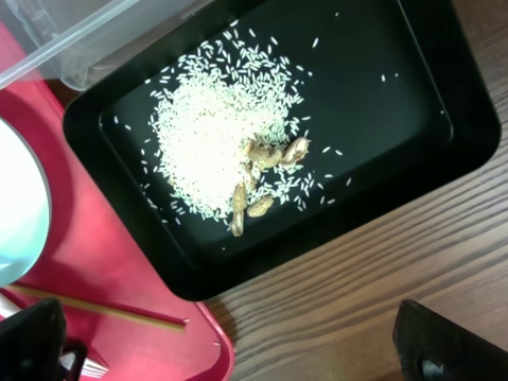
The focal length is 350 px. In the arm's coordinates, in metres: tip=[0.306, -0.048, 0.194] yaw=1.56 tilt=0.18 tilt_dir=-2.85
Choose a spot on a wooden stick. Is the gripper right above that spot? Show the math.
Wooden stick: pixel (75, 302)
Where the gripper would land: (243, 171)
Offset right in the image: about -0.165 m
Offset up in the image: about -0.140 m
Image right, in the arm's axes = (cos(yaw), sin(yaw)) = (cos(1.56), sin(1.56)) = (0.011, 1.000)
Image up, in the arm's axes = (-sin(yaw), cos(yaw)) = (-1.000, 0.011)
Move = offset right * image right + offset up * image up = -0.165 * (0.011, 1.000) + (-0.140) * (-1.000, 0.011) = (0.138, -0.167) m
Goal = tip + move = (0.306, -0.048) + (0.138, -0.167) = (0.444, -0.215) m
Distance to move = sqrt(0.138^2 + (-0.167)^2) = 0.217 m
Lined up (within 0.02 m)? 0.217 >= 0.02, so no
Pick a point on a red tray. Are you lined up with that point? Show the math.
Red tray: pixel (91, 267)
Where the gripper would land: (243, 171)
Offset right in the image: about -0.143 m
Offset up in the image: about -0.100 m
Image right, in the arm's axes = (cos(yaw), sin(yaw)) = (cos(1.56), sin(1.56)) = (0.011, 1.000)
Image up, in the arm's axes = (-sin(yaw), cos(yaw)) = (-1.000, 0.011)
Move = offset right * image right + offset up * image up = -0.143 * (0.011, 1.000) + (-0.100) * (-1.000, 0.011) = (0.098, -0.144) m
Goal = tip + move = (0.306, -0.048) + (0.098, -0.144) = (0.404, -0.192) m
Distance to move = sqrt(0.098^2 + (-0.144)^2) = 0.174 m
Lined up (within 0.02 m)? 0.174 >= 0.02, so no
